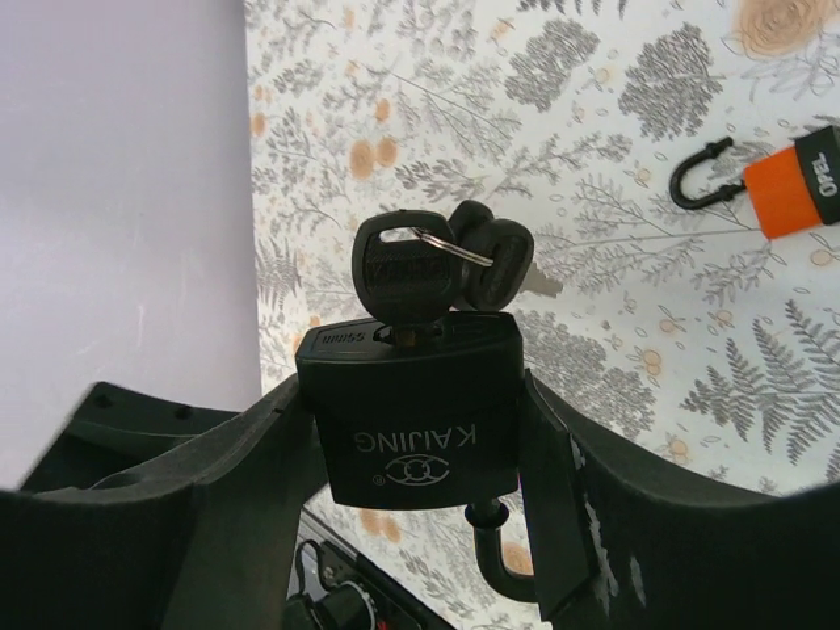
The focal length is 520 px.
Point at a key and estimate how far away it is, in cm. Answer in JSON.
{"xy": [407, 281], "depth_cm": 12.5}
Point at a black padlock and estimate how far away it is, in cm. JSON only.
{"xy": [415, 420], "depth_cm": 12.8}
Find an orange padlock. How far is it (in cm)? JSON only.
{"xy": [792, 187], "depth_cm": 25.2}
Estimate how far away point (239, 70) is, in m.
0.711
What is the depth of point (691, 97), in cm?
29.9
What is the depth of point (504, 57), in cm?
38.6
